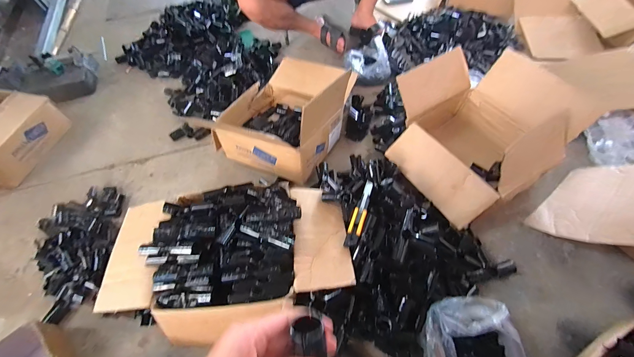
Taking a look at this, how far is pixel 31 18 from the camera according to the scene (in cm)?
166.1

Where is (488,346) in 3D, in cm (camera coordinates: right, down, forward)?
(37.6, 36.9, 62.0)

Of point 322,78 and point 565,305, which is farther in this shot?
point 322,78

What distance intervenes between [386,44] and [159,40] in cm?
106.5

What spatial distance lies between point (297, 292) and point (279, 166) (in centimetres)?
37.7

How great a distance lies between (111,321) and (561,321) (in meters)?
1.105

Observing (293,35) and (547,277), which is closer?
(547,277)

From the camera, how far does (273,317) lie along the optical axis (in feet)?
0.841

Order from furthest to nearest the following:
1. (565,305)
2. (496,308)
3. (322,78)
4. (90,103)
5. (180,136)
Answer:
(90,103) → (180,136) → (322,78) → (565,305) → (496,308)

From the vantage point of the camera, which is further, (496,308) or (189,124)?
(189,124)

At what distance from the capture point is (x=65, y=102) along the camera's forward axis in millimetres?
1164

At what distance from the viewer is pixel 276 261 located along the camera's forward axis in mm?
622

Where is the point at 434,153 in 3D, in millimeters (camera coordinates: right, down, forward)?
(330, -69, 794)

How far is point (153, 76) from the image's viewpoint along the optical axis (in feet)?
4.245

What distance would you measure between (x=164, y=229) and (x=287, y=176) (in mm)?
364

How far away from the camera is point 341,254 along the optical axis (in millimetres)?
668

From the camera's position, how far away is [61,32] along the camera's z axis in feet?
4.941

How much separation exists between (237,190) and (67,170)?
2.334 ft

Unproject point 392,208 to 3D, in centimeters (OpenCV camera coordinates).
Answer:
(19.9, 8.0, 75.0)

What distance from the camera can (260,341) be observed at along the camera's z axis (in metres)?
0.243

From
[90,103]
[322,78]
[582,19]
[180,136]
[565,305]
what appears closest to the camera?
[565,305]

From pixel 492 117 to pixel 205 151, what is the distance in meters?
0.990

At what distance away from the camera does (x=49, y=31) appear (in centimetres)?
148.4
